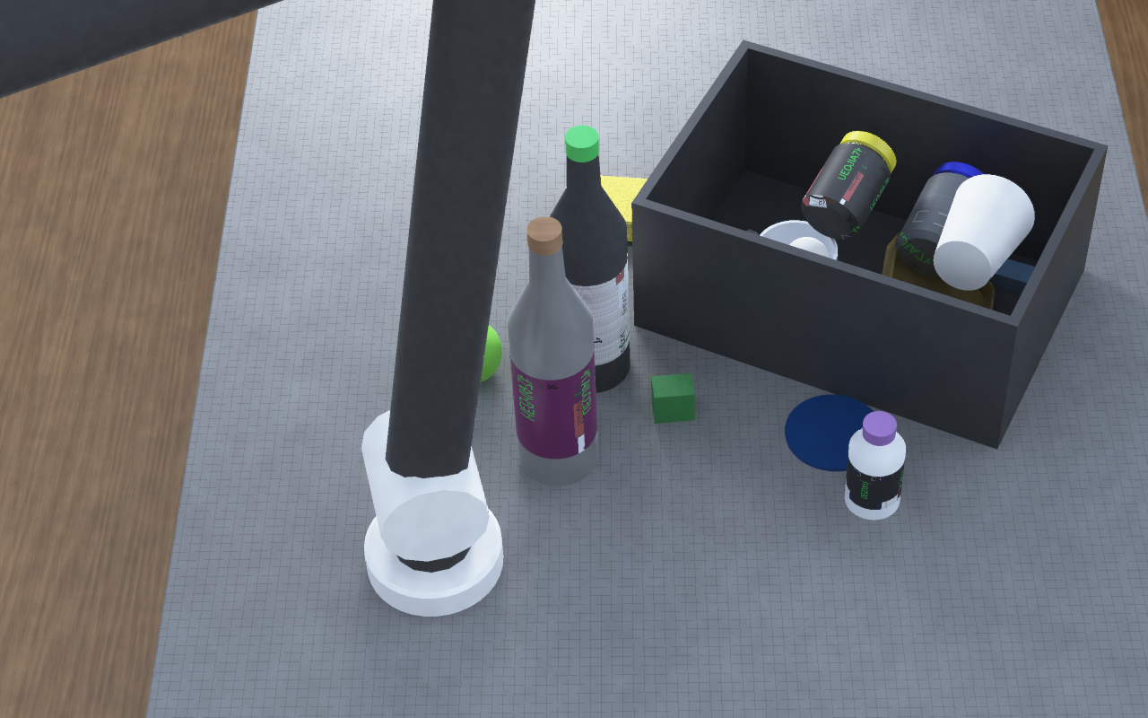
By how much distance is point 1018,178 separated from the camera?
221.1cm

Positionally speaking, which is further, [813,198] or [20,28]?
[813,198]

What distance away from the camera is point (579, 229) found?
80.01 inches

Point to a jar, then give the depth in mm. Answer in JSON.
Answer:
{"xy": [848, 185], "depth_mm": 2122}

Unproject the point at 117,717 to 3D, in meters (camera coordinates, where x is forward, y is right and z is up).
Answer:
(2.764, -0.563, -0.441)

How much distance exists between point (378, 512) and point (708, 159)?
0.554 meters

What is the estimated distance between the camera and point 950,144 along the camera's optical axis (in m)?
2.221

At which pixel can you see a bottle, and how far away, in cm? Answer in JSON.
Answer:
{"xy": [595, 255], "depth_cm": 204.3}

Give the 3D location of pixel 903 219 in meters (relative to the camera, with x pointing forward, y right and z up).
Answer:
(2.323, 0.341, 0.144)

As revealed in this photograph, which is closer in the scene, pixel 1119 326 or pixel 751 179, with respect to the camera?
pixel 1119 326

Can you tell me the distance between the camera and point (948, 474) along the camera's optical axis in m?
2.099

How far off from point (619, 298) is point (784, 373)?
19.5cm

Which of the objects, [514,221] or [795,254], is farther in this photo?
[514,221]

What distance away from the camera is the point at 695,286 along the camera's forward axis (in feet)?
7.071

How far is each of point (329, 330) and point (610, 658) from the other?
488 mm

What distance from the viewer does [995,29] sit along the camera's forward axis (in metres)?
2.526

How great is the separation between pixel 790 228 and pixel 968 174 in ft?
0.588

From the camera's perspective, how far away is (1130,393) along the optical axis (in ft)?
7.078

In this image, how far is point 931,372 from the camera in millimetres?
2085
